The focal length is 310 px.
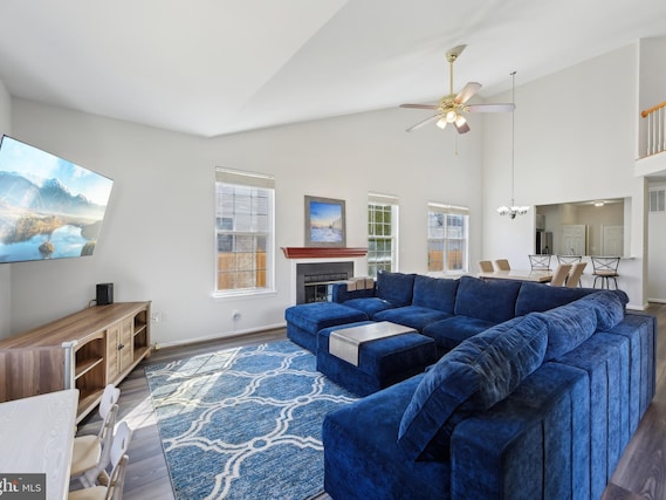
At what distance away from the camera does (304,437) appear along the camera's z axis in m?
2.09

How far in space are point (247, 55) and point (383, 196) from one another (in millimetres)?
3820

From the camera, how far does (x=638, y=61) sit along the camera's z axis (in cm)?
563

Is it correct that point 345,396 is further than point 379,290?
No

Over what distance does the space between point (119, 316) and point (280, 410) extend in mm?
1664

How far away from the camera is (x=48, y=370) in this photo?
2.07 m

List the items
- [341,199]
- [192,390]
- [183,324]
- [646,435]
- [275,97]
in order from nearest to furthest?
[646,435] < [192,390] < [275,97] < [183,324] < [341,199]

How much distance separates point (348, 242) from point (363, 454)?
4.22 m

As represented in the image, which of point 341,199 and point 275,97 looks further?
point 341,199

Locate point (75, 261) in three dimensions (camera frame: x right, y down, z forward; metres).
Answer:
(-2.66, 0.12, 3.28)

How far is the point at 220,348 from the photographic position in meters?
3.77

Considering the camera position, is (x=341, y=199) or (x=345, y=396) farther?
(x=341, y=199)

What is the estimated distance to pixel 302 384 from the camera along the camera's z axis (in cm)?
282

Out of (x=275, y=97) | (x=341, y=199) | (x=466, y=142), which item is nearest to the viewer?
(x=275, y=97)

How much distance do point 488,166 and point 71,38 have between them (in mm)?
8273

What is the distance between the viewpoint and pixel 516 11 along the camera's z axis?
3.49 meters

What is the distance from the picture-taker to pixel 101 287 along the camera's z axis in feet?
10.8

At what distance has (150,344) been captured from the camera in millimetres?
3521

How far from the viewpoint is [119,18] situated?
1.99m

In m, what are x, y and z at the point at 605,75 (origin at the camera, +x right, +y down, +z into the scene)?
(5.45, -3.48, 6.10)

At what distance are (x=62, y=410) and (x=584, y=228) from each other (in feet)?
35.9

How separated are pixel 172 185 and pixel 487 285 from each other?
3877 mm

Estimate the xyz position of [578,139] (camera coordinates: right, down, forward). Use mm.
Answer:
(5241, -2338, 6510)
